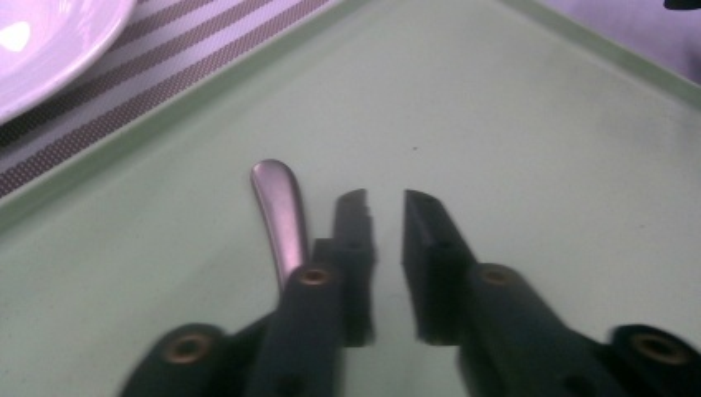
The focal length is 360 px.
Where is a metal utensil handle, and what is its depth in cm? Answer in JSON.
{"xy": [278, 205], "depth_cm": 15.2}
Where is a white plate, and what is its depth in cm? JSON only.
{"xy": [52, 40], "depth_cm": 16.0}
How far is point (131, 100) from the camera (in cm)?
16.8
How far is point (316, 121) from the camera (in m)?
0.18
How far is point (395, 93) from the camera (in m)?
0.20
